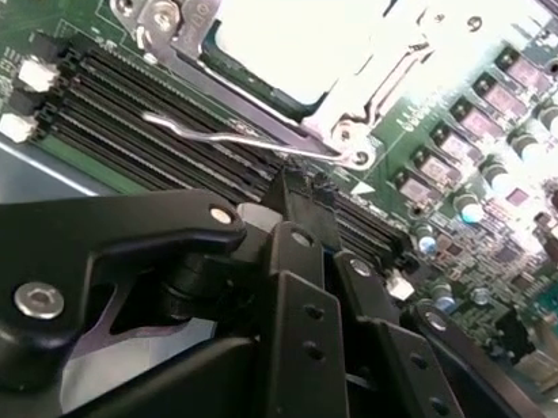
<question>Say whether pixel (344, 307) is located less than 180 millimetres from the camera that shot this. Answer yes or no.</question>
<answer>yes</answer>
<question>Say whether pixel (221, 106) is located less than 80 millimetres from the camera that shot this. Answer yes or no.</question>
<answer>no</answer>
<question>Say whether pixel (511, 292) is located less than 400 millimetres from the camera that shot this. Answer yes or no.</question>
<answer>yes</answer>
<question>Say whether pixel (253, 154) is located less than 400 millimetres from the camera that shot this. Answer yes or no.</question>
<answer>yes</answer>
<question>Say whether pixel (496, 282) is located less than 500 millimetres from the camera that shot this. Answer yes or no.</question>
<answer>yes</answer>
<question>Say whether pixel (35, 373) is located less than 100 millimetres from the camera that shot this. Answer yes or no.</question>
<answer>yes</answer>
